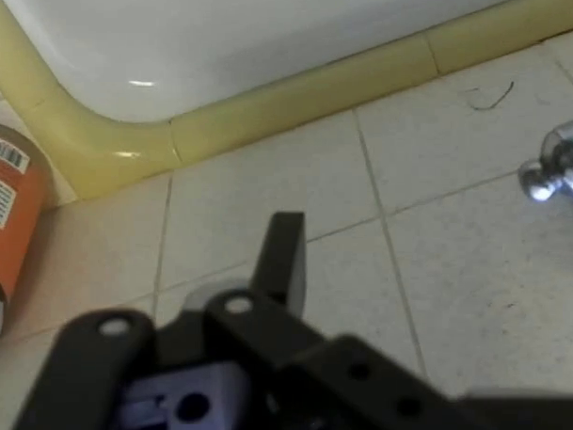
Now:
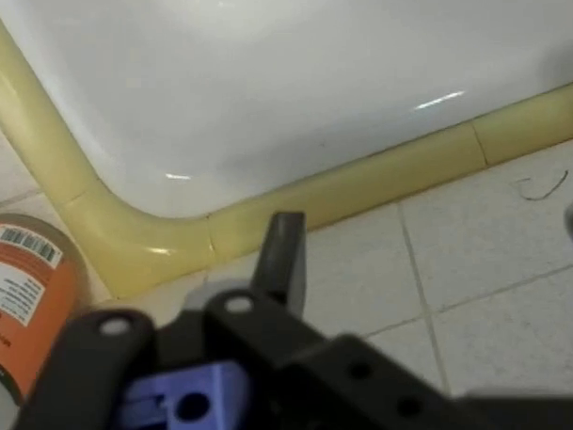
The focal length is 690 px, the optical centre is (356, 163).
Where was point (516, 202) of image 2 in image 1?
[465, 111]
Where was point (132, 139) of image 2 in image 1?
[91, 45]
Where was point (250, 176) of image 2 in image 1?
[211, 82]
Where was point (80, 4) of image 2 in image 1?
out of view
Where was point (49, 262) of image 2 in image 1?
[17, 168]
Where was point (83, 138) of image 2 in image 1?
[42, 45]
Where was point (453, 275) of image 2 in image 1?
[406, 180]
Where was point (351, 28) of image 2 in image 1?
out of view
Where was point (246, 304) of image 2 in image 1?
on the gripper
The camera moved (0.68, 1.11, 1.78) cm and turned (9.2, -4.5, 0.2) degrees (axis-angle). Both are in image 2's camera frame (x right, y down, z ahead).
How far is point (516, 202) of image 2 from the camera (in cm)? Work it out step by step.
Same point in image 1: (465, 111)
Lens distortion: small
Without the rotation = (465, 111) rotated by (-9.2, 4.5, -0.2) degrees = (522, 222)
Disparity in y = 222 - 202 = 20 px
Pixels from centre = 222 - 163 = 59 px
Depth = (focal length · move down - pixels from centre · move ahead) / disparity = (690 · 1.11 - 59 · 1.78) / 20 = (765.9 - 105.02) / 20 = 660.88 / 20 = 33.0 cm
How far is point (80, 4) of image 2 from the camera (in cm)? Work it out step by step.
Same point in image 1: out of view, so can't triangulate
Depth by eye ≈ 37.2 cm
